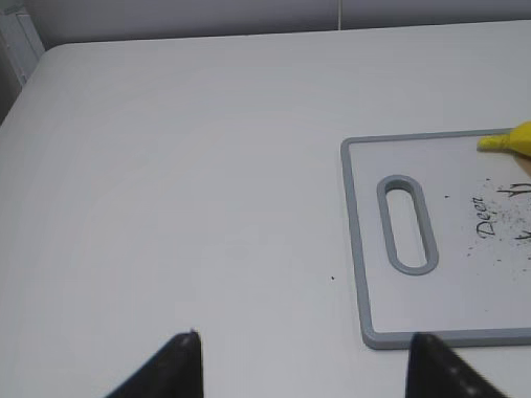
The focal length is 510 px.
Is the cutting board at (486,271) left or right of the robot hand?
Right, as far as I can tell.
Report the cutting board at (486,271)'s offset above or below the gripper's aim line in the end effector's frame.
Shift 0.092 m down.
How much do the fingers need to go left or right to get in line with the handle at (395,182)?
Around 0.086 m right.
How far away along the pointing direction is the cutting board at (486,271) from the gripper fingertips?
About 0.262 m.
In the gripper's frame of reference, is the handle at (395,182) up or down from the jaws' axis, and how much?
Move the gripper 0.045 m down.
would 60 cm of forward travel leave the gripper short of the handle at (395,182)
Nope.
